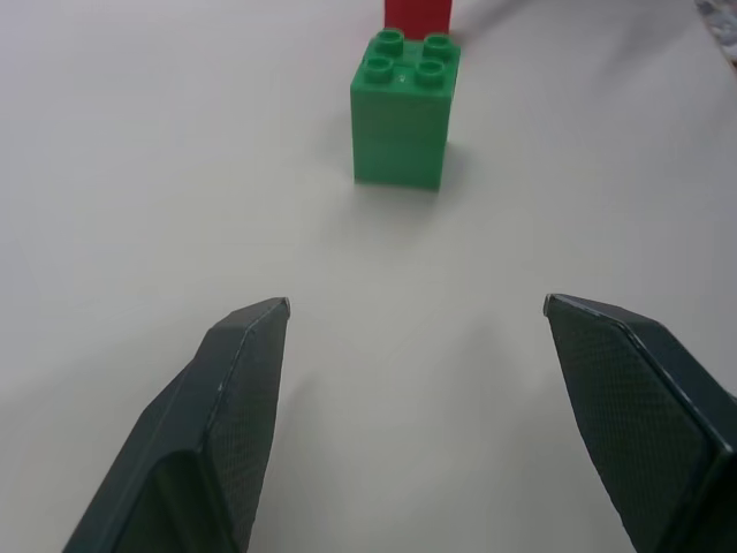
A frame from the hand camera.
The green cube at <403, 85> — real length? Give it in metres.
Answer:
~0.05 metres
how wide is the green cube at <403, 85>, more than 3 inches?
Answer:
nope
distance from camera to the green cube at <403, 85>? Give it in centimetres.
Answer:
~14 centimetres
